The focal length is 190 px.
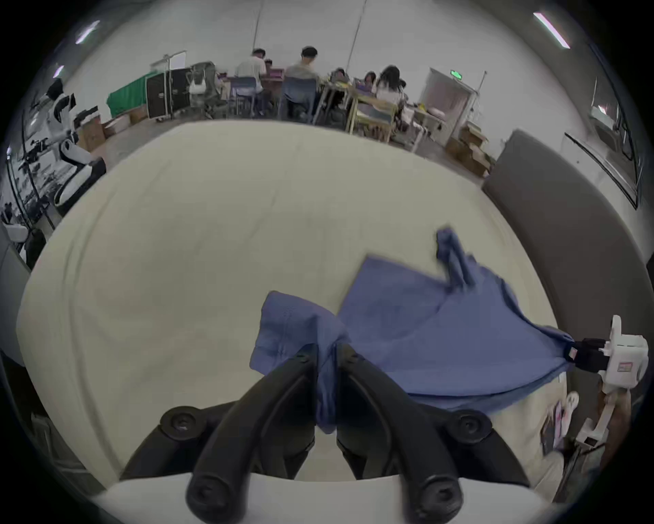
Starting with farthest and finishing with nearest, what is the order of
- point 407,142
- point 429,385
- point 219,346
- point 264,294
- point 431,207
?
1. point 407,142
2. point 431,207
3. point 264,294
4. point 219,346
5. point 429,385

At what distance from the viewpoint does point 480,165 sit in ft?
11.355

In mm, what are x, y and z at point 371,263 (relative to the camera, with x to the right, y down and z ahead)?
(81, 2, 345)

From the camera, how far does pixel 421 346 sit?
0.195 m

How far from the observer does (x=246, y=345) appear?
0.221 meters

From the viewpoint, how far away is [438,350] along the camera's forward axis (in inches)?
7.58

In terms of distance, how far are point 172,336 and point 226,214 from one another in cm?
25.4

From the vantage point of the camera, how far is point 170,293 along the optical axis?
0.764 feet

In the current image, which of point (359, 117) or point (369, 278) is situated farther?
point (359, 117)

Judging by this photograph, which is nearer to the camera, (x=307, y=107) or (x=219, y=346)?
(x=219, y=346)

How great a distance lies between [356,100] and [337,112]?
181.8cm

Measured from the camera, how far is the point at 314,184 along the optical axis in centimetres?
47.9

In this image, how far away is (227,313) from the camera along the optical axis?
240 millimetres

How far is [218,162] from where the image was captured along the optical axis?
19.21 inches

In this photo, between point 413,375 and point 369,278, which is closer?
point 413,375

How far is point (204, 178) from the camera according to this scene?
42.6 centimetres

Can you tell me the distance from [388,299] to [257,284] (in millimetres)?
187

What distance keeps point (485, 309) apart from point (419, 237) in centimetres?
23.2

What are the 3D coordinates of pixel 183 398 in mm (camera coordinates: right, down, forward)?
(-177, 167, 155)

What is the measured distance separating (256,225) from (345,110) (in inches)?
177.13

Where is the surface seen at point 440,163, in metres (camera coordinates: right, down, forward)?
(2.171, -1.886, 3.014)

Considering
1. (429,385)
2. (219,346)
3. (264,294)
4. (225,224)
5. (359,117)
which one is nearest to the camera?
(429,385)

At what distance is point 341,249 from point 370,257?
5.7 centimetres
